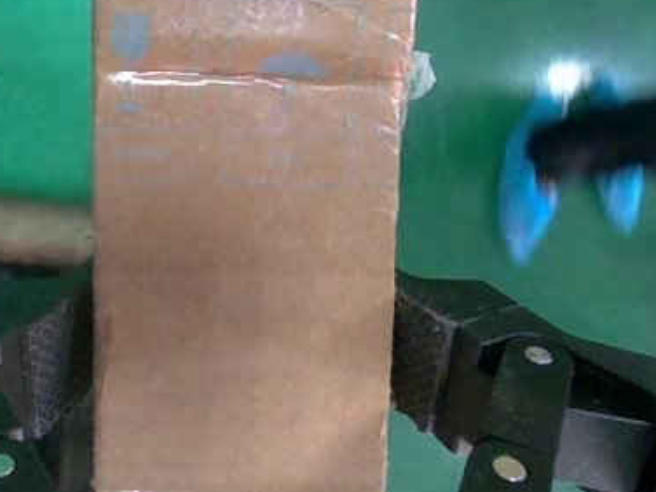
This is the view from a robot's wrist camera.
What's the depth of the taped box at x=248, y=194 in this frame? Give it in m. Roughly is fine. 0.12
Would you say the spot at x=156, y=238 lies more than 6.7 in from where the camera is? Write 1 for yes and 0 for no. 0
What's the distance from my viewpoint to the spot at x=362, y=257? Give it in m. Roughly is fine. 0.13
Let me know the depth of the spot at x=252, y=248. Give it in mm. 126
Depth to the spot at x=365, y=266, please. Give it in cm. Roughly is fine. 13
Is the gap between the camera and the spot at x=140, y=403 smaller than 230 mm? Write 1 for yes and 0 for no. 1
